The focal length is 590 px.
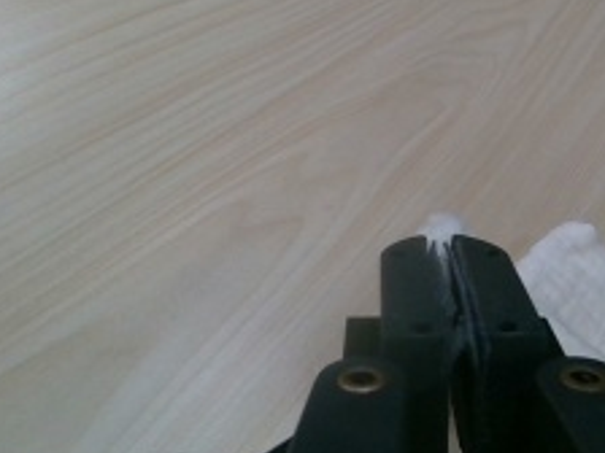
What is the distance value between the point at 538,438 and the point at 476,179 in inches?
8.67

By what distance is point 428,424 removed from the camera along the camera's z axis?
2.88 inches

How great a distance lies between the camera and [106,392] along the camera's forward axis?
0.189 m

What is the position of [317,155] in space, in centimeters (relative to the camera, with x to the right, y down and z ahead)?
(0.8, -3.2, 26.7)

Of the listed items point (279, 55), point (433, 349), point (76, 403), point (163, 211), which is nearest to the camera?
point (433, 349)

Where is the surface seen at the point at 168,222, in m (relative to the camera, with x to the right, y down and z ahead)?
(-0.049, -0.001, 0.231)

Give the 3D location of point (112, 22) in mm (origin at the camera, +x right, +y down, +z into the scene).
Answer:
(-88, -96, 293)

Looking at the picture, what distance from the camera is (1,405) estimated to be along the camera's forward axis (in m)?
0.183

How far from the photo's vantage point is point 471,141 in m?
0.293

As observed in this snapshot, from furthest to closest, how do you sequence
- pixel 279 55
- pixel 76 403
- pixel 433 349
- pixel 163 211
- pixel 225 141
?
pixel 279 55 > pixel 225 141 > pixel 163 211 > pixel 76 403 > pixel 433 349

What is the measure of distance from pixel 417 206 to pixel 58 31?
0.180 m

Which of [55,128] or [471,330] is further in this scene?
[55,128]

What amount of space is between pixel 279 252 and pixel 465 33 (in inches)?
8.05

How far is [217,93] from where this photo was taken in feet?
0.912

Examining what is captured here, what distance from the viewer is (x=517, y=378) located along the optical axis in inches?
2.88

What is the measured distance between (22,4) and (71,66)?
0.046 m

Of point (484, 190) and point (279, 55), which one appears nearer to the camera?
point (484, 190)

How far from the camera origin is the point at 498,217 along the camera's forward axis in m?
0.264

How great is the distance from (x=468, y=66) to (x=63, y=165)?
0.219 m

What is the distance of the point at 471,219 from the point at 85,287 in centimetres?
16.0

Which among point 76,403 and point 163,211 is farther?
point 163,211

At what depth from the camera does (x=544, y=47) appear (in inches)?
14.20

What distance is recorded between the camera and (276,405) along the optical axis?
0.195 m
